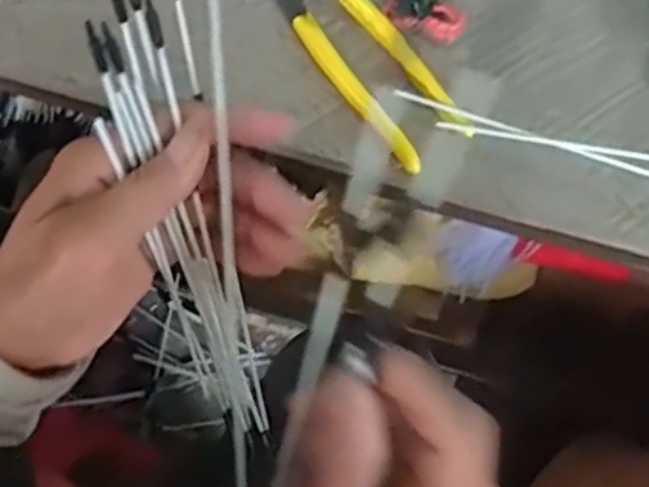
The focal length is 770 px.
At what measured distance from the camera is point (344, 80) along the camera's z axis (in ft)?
1.331

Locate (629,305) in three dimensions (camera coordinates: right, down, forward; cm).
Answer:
(43.6, 8.3, 116.0)

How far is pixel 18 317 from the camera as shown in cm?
27.0

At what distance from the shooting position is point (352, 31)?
0.414m

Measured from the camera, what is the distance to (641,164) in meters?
0.387

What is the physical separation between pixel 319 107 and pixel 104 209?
0.168 m

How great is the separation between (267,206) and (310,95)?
0.125 metres

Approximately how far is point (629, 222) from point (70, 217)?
28.4cm

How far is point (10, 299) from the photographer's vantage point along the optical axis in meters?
0.269

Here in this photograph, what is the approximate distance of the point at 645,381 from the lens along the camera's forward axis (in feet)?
3.761

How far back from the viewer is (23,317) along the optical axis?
27.1 cm

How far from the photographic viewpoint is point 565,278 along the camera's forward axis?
1.202 metres

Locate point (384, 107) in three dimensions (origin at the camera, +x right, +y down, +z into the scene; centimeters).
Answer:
(3.1, -7.3, 40.4)

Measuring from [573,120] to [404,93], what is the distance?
9.5 cm

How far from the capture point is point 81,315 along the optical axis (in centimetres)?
28.1

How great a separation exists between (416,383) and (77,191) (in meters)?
0.133

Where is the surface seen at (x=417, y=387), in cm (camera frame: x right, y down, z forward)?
(2.7, 4.1, 23.6)
